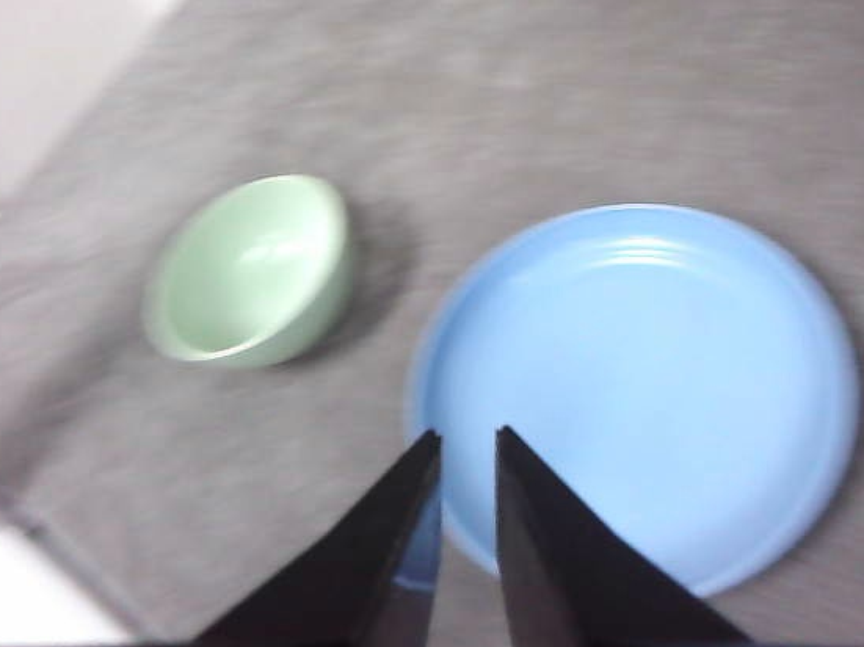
Q: From which side should air be blown at the green bowl at [253, 281] to move it toward the photo's middle, left or right? Return JSON.
A: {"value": "left"}
Q: Which way must the camera pan, left or right, for the plate at [667, 356] to leave the frame without ever passing the middle? Return JSON.
A: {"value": "left"}
Q: To drag the green bowl at [253, 281] toward the centre of the photo, which way should it be pulled, left or right? Return JSON.
A: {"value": "right"}
